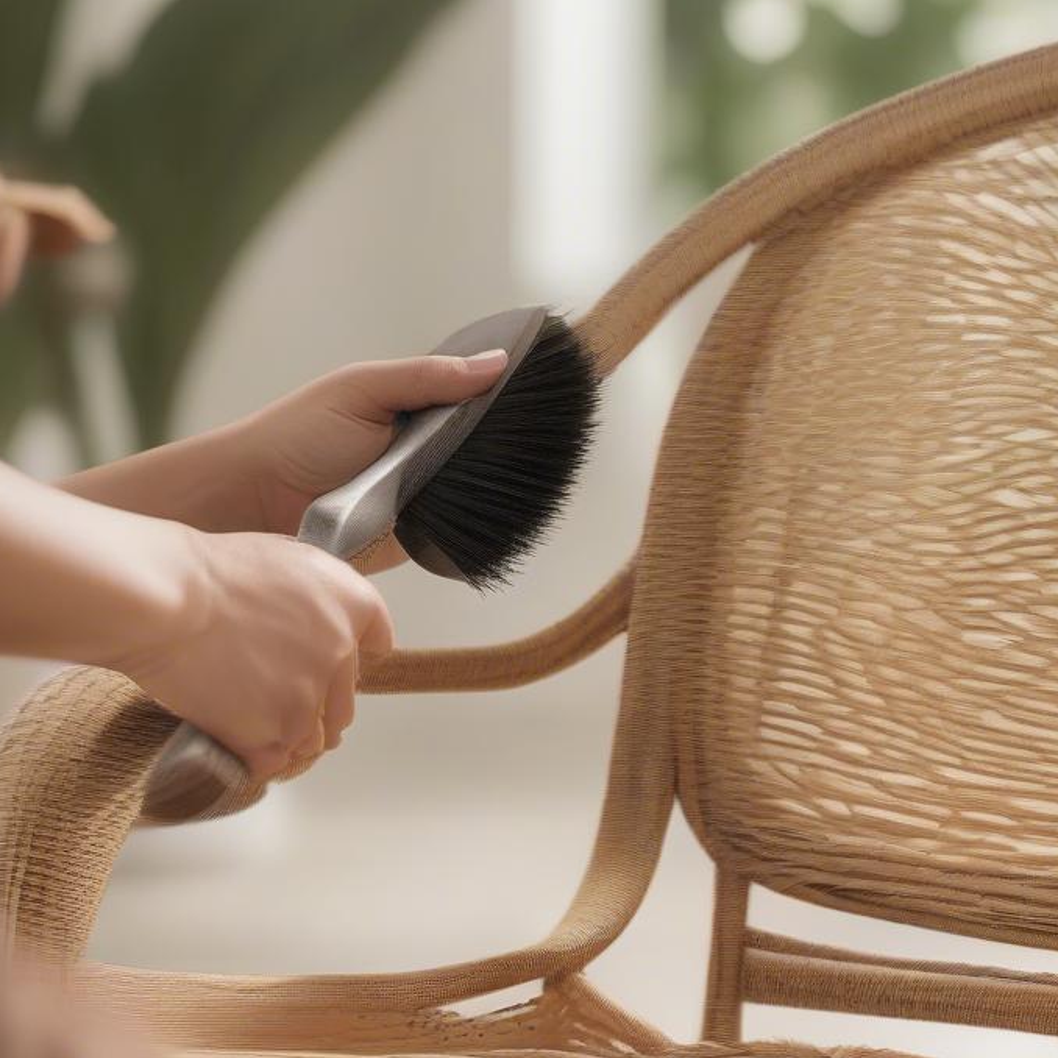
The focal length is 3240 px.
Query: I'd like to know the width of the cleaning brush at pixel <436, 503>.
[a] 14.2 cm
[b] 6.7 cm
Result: b
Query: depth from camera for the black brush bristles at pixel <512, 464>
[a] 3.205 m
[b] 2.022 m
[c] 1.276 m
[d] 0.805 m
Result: c
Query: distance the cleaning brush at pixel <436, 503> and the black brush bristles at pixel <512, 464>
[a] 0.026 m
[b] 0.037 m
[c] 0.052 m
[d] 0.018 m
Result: b
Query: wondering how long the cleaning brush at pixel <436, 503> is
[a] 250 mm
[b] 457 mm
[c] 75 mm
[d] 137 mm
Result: a
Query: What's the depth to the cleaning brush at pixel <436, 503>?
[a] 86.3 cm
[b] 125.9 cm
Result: b
